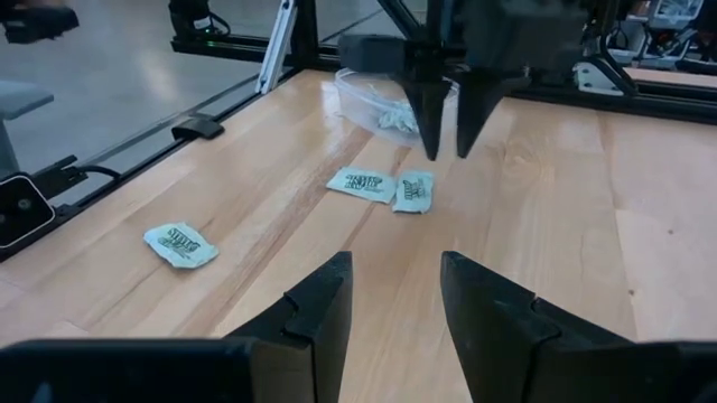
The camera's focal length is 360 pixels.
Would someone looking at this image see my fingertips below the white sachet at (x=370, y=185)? Yes.
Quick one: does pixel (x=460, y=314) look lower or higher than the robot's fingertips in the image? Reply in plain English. Pixel (x=460, y=314) is lower in the image.
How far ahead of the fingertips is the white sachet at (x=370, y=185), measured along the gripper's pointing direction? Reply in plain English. The approach depth from the fingertips to the white sachet at (x=370, y=185) is about 21.9 centimetres.
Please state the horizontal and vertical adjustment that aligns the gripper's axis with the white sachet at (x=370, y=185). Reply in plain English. To line the gripper up with the white sachet at (x=370, y=185) in its own frame, it should move 0.2 centimetres to the left and 4.5 centimetres down.
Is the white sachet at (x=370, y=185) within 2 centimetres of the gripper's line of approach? No.
